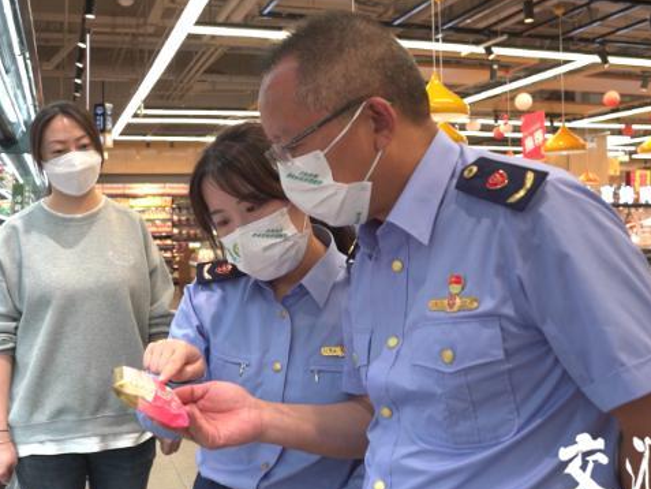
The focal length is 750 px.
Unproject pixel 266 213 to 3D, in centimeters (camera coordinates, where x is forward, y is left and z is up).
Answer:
(158, 12, 6)

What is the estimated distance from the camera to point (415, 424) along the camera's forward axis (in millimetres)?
1087

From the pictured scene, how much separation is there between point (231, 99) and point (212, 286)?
16850mm

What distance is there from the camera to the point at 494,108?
19.1 m

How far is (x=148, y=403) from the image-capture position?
1.23 metres

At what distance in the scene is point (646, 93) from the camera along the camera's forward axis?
1686 centimetres

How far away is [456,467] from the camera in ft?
3.42

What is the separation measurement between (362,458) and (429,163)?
62cm

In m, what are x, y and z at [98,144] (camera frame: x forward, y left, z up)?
(2.52, 0.77, 0.34)

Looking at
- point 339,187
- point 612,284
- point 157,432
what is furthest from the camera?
point 157,432

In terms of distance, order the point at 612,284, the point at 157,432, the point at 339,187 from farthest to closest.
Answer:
the point at 157,432
the point at 339,187
the point at 612,284

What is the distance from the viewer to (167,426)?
1.27 m

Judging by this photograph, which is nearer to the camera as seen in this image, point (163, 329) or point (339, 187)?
point (339, 187)

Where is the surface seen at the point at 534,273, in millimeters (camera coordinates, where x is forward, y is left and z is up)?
(1004, -273, -38)

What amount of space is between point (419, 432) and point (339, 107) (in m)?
0.50

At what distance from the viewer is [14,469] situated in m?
2.23

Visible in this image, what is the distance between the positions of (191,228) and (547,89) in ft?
32.1

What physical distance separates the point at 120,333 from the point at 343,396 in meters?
1.05

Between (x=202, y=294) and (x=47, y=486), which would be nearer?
(x=202, y=294)

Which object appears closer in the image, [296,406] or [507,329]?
[507,329]

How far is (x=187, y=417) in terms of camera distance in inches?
50.6

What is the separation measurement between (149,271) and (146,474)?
652 mm

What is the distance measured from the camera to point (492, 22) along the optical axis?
1218 cm
